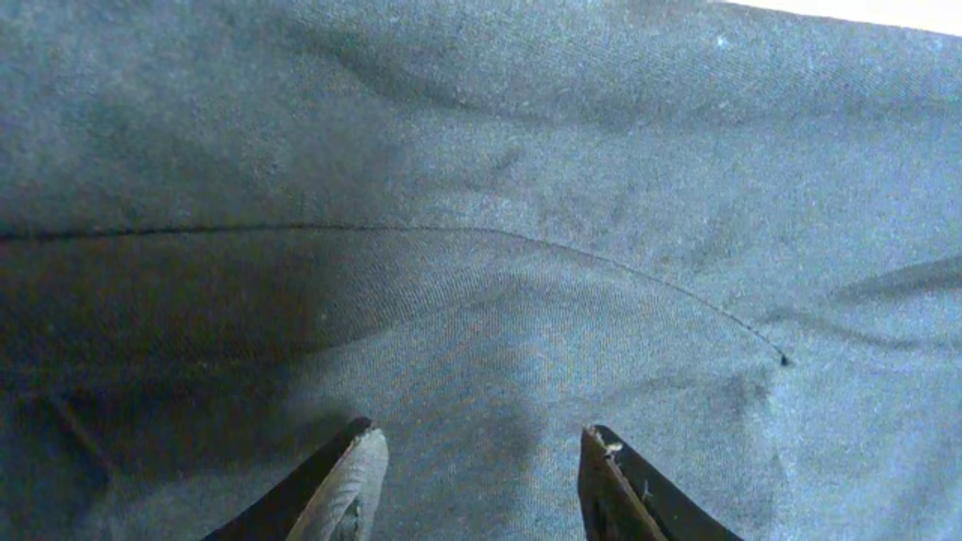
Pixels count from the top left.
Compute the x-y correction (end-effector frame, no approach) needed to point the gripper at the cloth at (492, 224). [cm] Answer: Right: 0.3 cm, then up: 3.0 cm
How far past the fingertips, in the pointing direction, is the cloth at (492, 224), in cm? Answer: 4.2 cm
